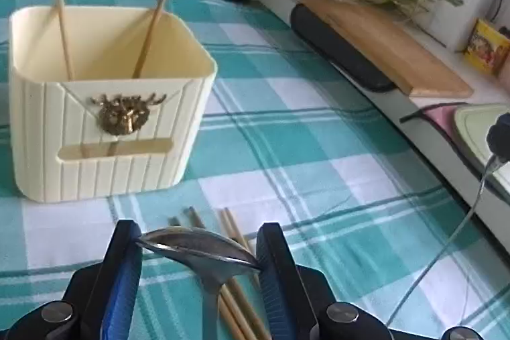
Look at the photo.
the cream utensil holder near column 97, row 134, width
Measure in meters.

0.152 meters

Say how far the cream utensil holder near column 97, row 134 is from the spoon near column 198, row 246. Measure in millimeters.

204 millimeters

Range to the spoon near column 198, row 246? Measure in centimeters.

12.3 centimeters

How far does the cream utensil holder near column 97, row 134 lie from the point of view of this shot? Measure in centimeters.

30.9 centimeters

